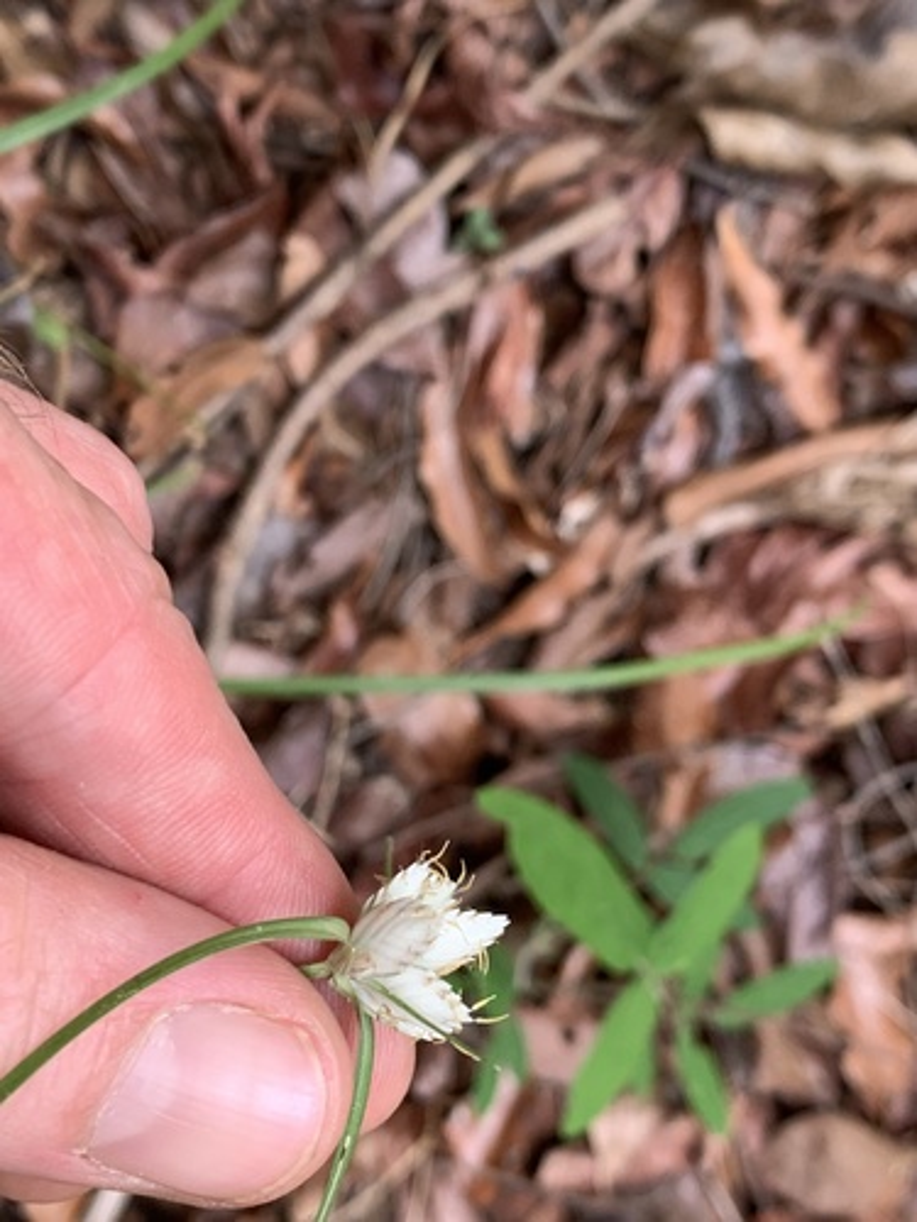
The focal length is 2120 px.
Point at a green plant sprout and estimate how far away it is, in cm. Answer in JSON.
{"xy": [654, 927], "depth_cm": 42.6}
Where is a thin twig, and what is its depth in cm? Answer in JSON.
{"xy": [370, 353], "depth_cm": 44.4}
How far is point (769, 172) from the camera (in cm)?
46.9
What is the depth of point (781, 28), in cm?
45.7
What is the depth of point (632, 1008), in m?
0.41
